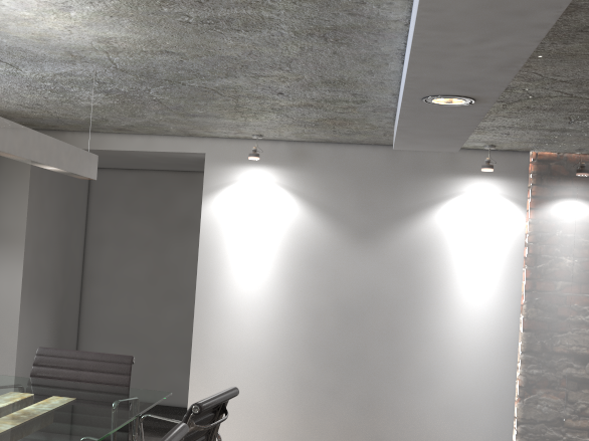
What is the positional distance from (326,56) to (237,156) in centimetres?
269

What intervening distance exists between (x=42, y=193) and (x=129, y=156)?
718 millimetres

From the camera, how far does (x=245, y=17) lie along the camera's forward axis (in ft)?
10.1

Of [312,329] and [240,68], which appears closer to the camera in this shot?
[240,68]

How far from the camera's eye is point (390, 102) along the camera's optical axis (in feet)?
14.9

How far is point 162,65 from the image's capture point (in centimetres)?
393

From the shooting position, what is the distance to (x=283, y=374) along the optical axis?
613cm

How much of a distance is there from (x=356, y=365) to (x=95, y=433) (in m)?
3.37

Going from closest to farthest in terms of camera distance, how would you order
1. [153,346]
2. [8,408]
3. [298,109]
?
1. [8,408]
2. [298,109]
3. [153,346]

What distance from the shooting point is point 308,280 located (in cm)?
615

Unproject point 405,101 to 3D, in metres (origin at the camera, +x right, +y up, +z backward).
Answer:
(0.45, 0.49, -3.75)

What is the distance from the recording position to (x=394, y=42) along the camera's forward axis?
3.32 metres

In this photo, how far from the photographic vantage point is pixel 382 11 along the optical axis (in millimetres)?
2922

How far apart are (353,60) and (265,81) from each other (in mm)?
647

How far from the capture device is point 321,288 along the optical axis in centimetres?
614

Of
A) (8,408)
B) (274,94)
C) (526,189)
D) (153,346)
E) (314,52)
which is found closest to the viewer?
(8,408)

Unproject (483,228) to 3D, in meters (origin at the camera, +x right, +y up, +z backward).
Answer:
(1.25, -0.05, -6.07)

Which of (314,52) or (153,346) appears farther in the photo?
(153,346)

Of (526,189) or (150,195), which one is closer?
(526,189)

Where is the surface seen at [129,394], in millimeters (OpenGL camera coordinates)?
(-703, -741, -3740)

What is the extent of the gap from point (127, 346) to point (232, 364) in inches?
70.1

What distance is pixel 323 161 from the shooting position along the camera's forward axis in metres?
6.18

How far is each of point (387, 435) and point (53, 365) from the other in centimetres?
277
